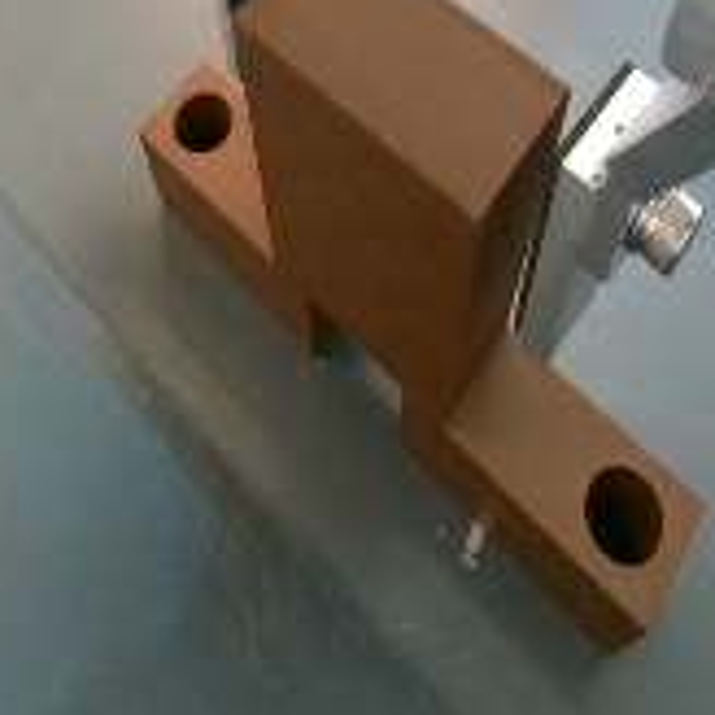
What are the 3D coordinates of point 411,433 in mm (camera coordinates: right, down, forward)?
(16, 16, 195)

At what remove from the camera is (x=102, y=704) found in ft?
0.427

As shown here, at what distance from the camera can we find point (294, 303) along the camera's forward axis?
20.1cm

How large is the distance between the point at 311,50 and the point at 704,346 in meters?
0.156

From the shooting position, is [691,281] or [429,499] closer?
[429,499]

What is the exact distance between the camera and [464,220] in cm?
11.6

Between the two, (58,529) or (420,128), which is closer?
(420,128)

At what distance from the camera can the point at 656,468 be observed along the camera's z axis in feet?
0.572

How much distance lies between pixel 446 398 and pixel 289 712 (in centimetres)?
6.4

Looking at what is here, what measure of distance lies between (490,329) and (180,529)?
8.5cm

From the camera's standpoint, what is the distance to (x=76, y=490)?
16.2 centimetres

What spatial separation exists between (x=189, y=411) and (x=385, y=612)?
0.075 m

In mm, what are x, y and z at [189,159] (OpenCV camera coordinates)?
(-51, -45, 204)

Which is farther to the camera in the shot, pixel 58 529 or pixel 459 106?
pixel 58 529

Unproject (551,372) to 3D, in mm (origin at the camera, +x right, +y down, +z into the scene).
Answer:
(51, 3, 181)

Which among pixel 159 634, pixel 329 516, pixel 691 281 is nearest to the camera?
pixel 159 634

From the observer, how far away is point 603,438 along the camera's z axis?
17.7 centimetres

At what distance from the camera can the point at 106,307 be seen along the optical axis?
0.226 metres

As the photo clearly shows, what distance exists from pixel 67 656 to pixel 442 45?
11.4 centimetres

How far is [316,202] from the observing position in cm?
15.1

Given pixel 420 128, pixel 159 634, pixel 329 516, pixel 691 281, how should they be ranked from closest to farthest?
1. pixel 420 128
2. pixel 159 634
3. pixel 329 516
4. pixel 691 281

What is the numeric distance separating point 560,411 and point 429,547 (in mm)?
48

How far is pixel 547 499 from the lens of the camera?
0.171 metres
